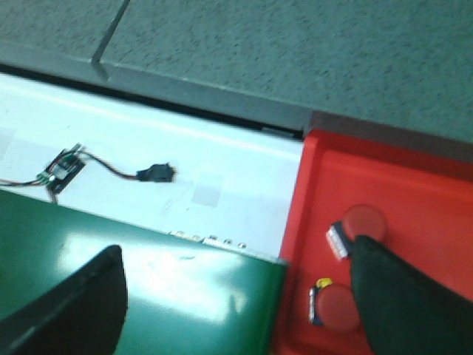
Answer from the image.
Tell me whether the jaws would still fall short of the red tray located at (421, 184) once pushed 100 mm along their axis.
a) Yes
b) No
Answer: a) Yes
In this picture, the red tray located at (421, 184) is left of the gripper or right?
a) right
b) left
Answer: a) right
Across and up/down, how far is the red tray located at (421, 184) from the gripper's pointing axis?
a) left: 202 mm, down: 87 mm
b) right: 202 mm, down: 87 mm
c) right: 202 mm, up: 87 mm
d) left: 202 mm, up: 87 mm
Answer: b) right: 202 mm, down: 87 mm
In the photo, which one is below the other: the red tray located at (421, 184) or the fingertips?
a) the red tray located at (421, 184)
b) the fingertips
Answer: b) the fingertips
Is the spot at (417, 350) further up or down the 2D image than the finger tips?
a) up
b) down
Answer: b) down
